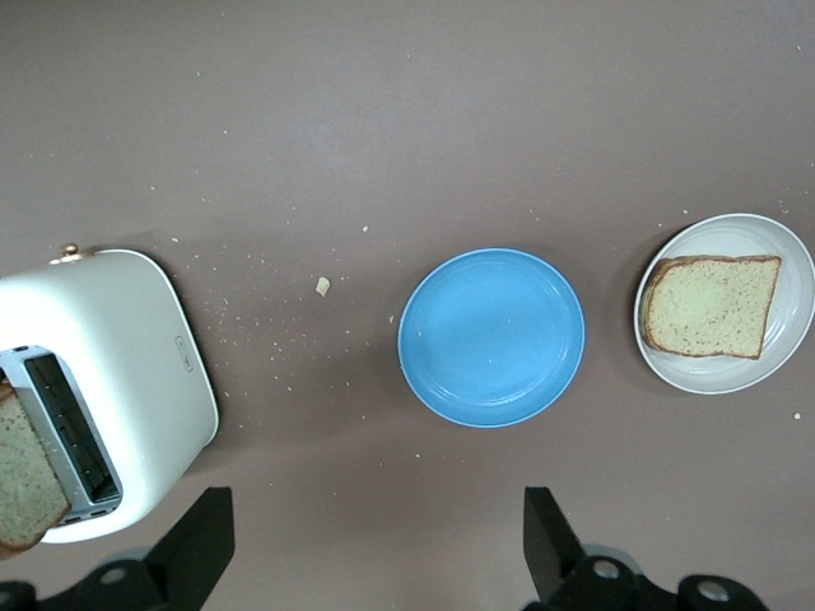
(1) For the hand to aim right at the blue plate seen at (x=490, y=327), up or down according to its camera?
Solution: Up
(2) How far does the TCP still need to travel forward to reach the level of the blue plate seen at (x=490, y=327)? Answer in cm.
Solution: 37.5 centimetres
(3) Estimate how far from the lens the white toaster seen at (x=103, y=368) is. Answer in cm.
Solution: 37.7 centimetres
